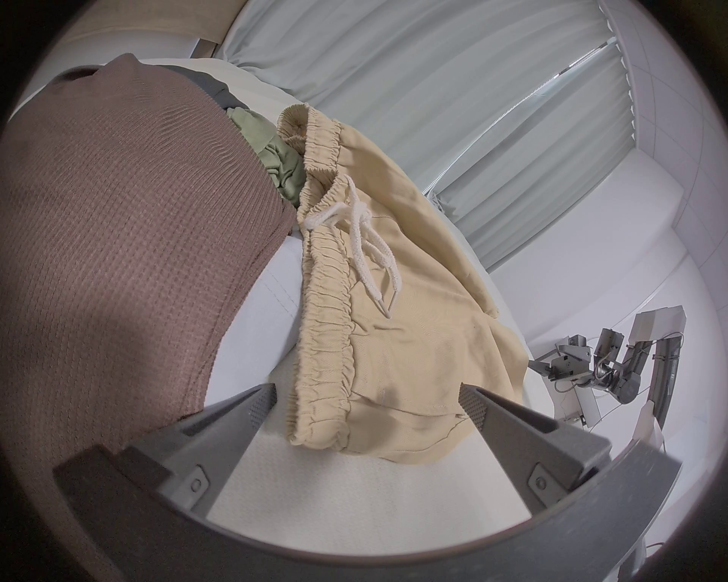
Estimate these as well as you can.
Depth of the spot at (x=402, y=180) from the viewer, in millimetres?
That's 161 mm.

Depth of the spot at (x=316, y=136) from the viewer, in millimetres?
That's 130 mm.

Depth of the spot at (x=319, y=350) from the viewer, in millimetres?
That's 91 mm.

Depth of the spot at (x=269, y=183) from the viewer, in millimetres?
That's 105 mm.

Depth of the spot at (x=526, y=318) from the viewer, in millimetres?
That's 1612 mm.

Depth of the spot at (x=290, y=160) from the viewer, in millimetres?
That's 147 mm.

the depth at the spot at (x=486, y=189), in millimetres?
About 1204 mm from the camera.

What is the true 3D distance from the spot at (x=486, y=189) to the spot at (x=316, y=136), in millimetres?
They're about 1562 mm apart.

